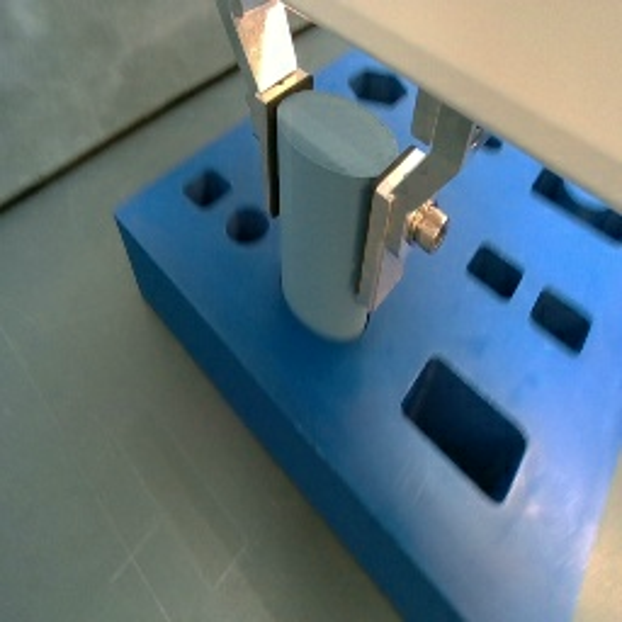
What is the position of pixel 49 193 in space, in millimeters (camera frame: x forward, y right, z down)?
(279, -188, -67)

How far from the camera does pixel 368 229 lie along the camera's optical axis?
0.125m

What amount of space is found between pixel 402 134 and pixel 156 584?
226mm

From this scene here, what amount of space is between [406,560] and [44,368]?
20.0 cm

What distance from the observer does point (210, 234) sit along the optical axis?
0.628 ft

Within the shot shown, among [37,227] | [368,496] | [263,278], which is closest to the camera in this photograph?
[368,496]

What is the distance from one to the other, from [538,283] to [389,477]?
0.110m

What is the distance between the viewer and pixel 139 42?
31.8cm

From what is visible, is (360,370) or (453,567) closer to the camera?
(453,567)

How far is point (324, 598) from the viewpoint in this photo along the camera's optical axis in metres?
0.159

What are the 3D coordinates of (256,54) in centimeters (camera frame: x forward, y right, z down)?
(12.4, -1.5, -6.4)

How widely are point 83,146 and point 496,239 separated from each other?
29.8cm

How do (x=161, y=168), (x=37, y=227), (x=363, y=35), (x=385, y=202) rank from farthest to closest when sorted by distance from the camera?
(x=161, y=168)
(x=37, y=227)
(x=385, y=202)
(x=363, y=35)

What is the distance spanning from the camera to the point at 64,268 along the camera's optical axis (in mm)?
244

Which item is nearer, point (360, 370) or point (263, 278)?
point (360, 370)

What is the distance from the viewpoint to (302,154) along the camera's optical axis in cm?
11.5

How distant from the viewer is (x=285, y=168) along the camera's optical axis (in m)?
0.125

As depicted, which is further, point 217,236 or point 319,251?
point 217,236

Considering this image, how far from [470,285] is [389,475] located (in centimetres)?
8.5

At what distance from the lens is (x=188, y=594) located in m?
0.159

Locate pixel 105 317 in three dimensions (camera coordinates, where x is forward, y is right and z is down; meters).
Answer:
(0.227, -0.119, 0.002)

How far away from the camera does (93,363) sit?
0.212m

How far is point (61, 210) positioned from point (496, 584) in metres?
0.305
